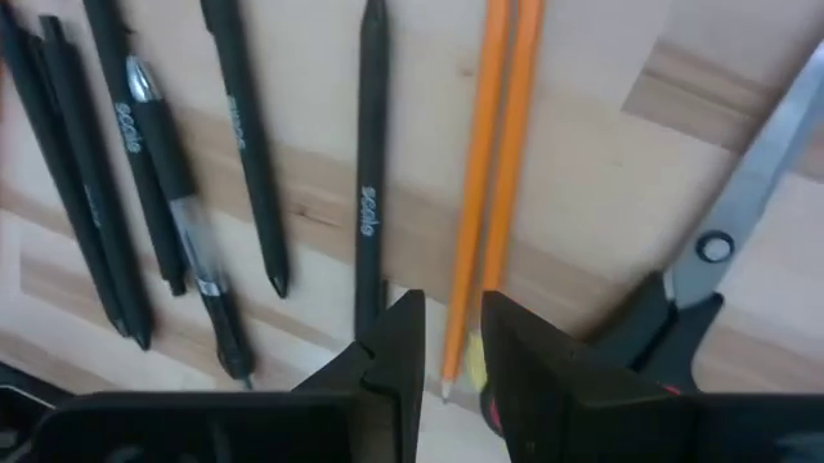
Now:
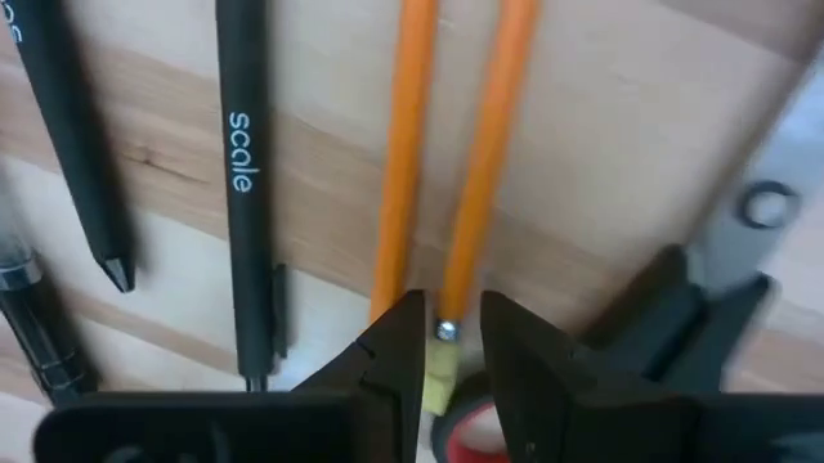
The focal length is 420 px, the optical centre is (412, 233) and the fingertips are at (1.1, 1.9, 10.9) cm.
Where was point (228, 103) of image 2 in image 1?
[361, 180]
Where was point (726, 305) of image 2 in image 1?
[691, 312]
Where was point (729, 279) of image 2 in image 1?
[693, 295]
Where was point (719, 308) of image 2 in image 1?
[685, 314]
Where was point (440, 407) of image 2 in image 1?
[480, 385]
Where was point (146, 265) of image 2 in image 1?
[296, 281]
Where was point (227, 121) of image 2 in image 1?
[360, 191]
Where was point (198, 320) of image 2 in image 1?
[327, 319]
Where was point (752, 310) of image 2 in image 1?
[713, 318]
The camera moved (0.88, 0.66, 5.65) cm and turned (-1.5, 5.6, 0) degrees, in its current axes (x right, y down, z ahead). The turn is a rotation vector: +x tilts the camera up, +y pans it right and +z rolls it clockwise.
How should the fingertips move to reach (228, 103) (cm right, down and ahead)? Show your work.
Match in image 1: (361, 180)
Lens distortion: small
Corrected for the turn = (361, 180) rotated by (1.5, -5.6, 0) degrees = (318, 168)
Disparity in x = 318 - 228 = 90 px
Pixels from centre = 318 - 412 = -94 px
Depth = (focal length * move right - pixels from centre * move ahead) / disparity = (420 * 0.88 - (-94) * 5.65) / 90 = (369.6 - (-531.1)) / 90 = 900.7 / 90 = 10.0 cm
Right of the camera = (x - centre x) * depth / focal length = (228 - 412) * 10.0 / 420 = -4.4 cm
Down from the camera = (y - centre y) * depth / focal length = (103 - 233) * 10.0 / 420 = -3.1 cm
From the fingertips = (right, down, depth) - fingertips = (-4.4, -3.1, 10.0) - (1.1, 1.9, 10.9) = (-5.5, -5.0, -0.9) cm
If I closed now, would that point be between the fingertips? no
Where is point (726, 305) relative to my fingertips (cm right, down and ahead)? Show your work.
Match in image 1: (691, 312)
Lens distortion: small
Corrected for the turn = (691, 312) rotated by (1.5, -5.6, 0) degrees = (634, 297)
Disparity in x = 634 - 726 = -92 px
Pixels from centre = 634 - 412 = 222 px
Depth = (focal length * move right - pixels from centre * move ahead) / disparity = (420 * 0.88 - 222 * 5.65) / (-92) = (369.6 - 1254.3) / (-92) = -884.7 / (-92) = 9.6 cm
Right of the camera: about 7.3 cm
Down from the camera: about 1.7 cm
From the fingertips = (right, down, depth) - fingertips = (7.3, 1.7, 9.6) - (1.1, 1.9, 10.9) = (6.2, -0.2, -1.3) cm
If I closed now, would that point be between the fingertips? no
